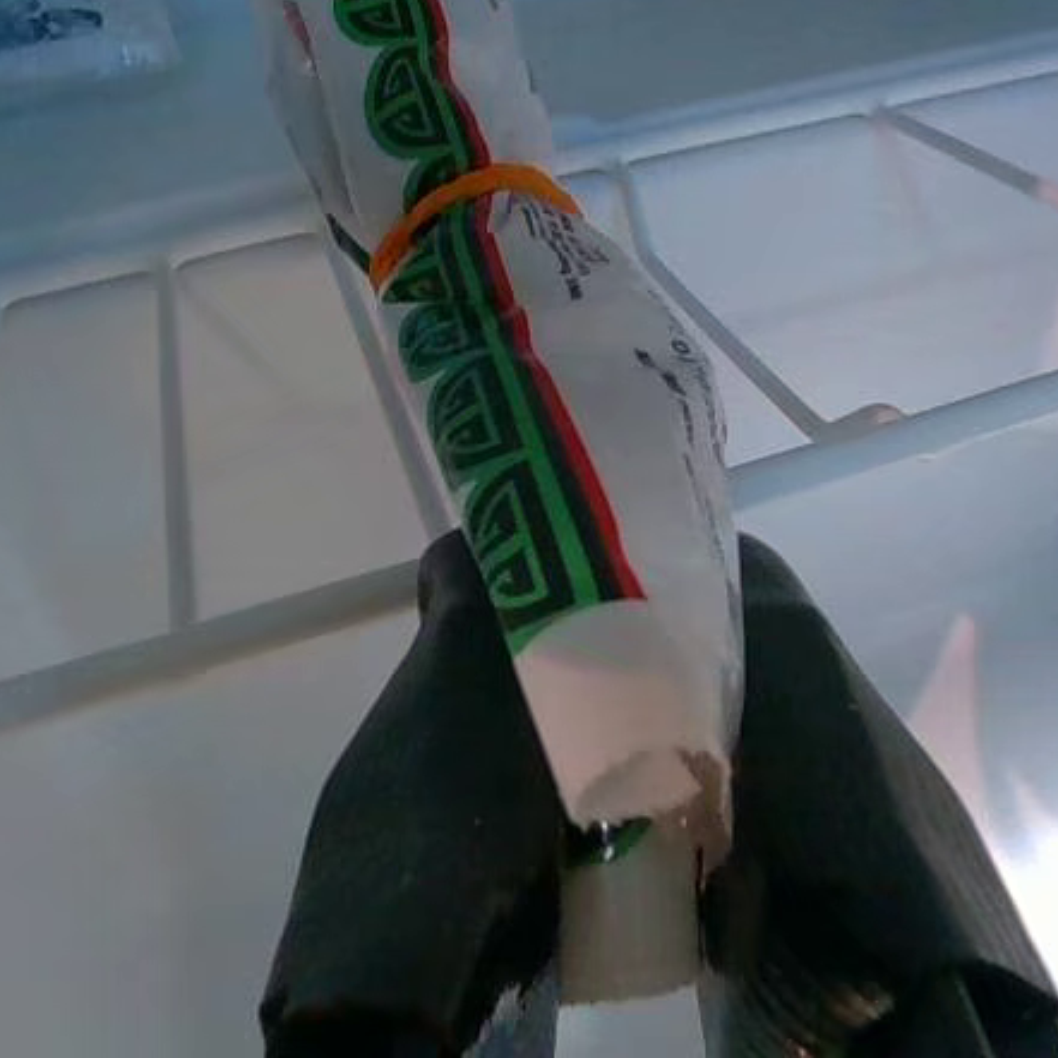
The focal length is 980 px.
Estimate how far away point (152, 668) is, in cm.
9.7
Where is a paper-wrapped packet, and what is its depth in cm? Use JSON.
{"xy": [557, 385], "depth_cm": 6.9}
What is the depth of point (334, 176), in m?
0.106
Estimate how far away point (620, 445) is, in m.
0.065
